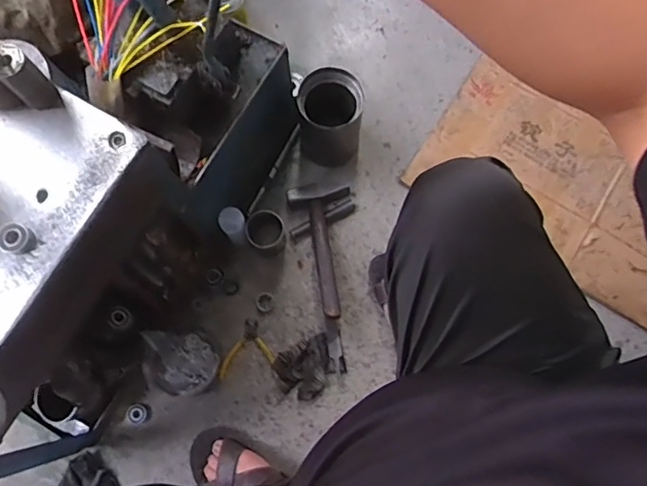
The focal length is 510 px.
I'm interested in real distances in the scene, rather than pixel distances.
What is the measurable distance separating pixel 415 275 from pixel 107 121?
0.395 m

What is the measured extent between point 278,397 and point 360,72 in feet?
2.298

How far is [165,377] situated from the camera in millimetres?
906

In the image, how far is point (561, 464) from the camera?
29.0 cm

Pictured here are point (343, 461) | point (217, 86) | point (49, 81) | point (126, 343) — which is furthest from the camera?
point (126, 343)

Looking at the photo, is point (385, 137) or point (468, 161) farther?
point (385, 137)

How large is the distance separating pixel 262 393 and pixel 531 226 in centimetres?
60.7

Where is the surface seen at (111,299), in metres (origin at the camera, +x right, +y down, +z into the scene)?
(-0.359, 0.095, 0.859)

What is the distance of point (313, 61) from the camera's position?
1115 millimetres

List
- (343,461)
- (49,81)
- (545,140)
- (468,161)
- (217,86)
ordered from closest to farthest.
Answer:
1. (343,461)
2. (468,161)
3. (49,81)
4. (217,86)
5. (545,140)

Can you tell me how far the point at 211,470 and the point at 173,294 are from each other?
12.52 inches

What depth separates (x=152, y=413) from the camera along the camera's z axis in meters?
0.928

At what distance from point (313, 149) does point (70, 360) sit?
58.1 centimetres

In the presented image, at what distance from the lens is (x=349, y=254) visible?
3.291ft

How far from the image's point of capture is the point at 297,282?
39.05 inches

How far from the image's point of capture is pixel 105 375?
0.894 m

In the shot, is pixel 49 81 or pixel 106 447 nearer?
pixel 49 81

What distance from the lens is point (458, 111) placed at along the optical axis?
1.059 metres

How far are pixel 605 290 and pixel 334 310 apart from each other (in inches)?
20.21

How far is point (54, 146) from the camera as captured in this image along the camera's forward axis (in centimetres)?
58.5

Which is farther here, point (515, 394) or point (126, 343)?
point (126, 343)

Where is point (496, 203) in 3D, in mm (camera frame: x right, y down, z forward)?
(174, -39, 510)

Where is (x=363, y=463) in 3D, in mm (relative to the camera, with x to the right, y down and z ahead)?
(32, 176, 407)
